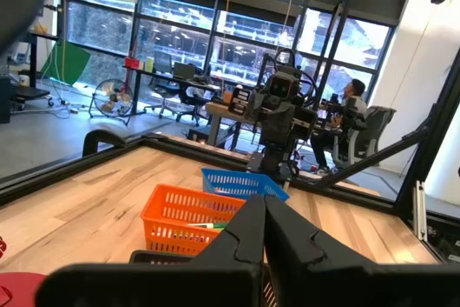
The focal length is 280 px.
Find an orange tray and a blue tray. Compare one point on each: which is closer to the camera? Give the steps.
Orange tray: at (180, 207), depth ~ 45.9 cm
Blue tray: at (226, 183), depth ~ 59.2 cm
Depths: 45.9 < 59.2
Closer: orange tray
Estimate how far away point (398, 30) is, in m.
3.468
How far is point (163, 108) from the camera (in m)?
4.113
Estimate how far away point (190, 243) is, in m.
0.368
